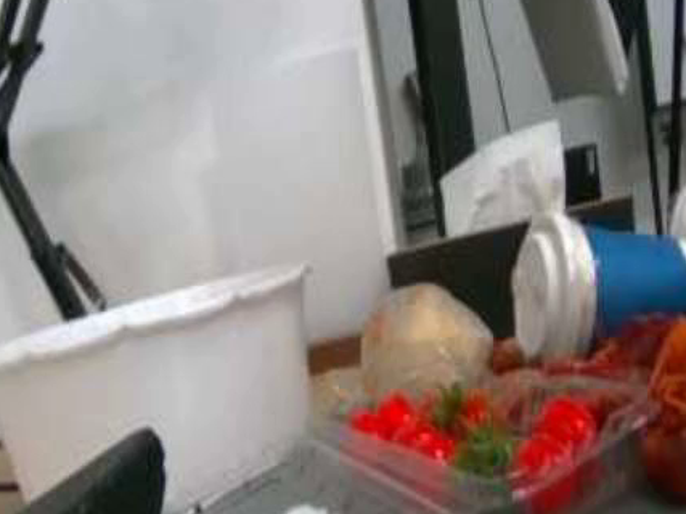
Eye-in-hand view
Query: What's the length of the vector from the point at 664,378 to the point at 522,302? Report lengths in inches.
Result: 7.1 inches
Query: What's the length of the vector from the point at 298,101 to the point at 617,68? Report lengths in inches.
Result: 27.8 inches
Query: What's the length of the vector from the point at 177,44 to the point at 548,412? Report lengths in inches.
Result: 23.1 inches
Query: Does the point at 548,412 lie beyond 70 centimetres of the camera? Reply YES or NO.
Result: NO
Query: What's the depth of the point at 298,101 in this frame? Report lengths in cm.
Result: 77.7 centimetres
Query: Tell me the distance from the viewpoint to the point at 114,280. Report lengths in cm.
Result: 85.7 centimetres
